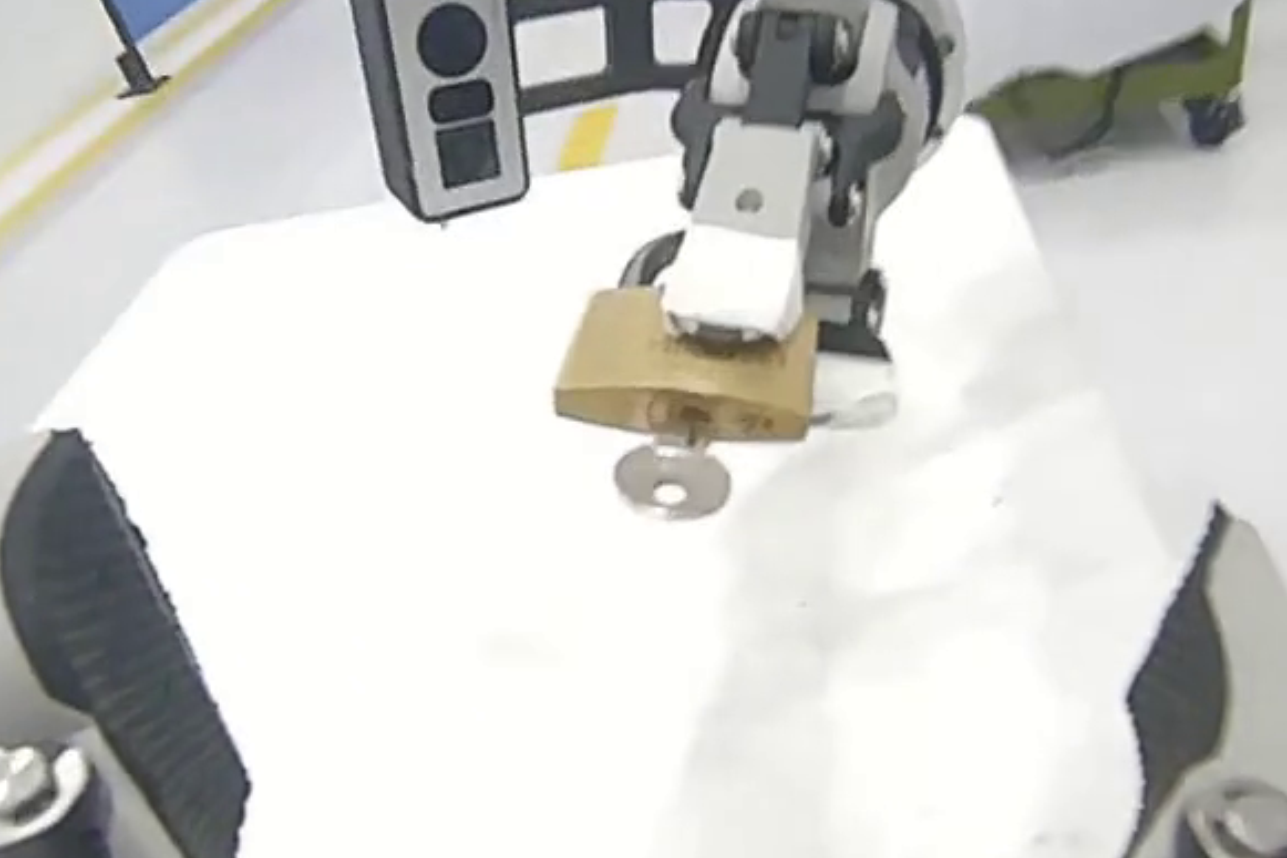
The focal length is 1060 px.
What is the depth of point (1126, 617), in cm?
37.7
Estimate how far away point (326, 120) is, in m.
2.842
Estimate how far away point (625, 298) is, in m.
0.200
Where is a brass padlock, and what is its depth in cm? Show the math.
Pixel: (636, 378)
Opposite edges: (570, 346), (811, 394)
Size in pixels = √((811 − 570)² + (394 − 346)²) = 246 px
Physical size ≈ 4.4 cm
Depth = focal length × physical size / size in pixels = 1060 × 4.4 / 246 = 19.0 cm
